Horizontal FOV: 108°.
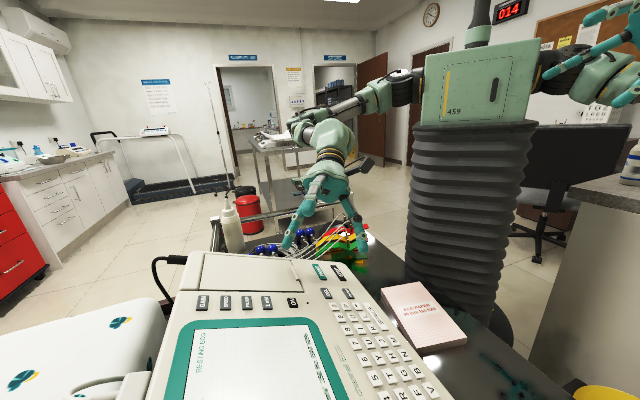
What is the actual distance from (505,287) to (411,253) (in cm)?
114.6

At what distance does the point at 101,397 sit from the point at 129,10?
16.118ft

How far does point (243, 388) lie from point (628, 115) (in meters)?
3.42

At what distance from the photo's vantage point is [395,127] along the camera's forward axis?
4927 mm

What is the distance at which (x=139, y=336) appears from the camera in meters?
0.45

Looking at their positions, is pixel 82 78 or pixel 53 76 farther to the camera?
pixel 82 78

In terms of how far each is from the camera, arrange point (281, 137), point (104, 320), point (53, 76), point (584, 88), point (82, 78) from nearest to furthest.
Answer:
point (104, 320) < point (584, 88) < point (281, 137) < point (53, 76) < point (82, 78)

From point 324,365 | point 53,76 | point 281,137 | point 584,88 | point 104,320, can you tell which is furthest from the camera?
point 53,76

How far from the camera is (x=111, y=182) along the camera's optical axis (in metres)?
3.15

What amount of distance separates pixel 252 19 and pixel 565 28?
13.522 ft

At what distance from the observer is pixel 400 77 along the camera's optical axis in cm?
75.6

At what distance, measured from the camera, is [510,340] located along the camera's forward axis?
0.92 meters

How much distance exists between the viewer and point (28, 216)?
1904 mm

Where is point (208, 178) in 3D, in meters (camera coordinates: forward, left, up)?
(4.361, 2.084, 0.402)

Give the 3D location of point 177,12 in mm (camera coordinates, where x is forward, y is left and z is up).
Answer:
(3473, 2121, 2791)

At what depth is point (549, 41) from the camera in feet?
7.91

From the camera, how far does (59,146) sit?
9.140 ft

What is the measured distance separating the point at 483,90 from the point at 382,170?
4.04m

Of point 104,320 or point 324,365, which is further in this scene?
point 104,320

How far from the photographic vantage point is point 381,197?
10.561ft

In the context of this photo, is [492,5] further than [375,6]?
No

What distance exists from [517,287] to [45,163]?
161.22 inches

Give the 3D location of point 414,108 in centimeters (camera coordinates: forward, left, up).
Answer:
(433.4, -175.5, 170.0)
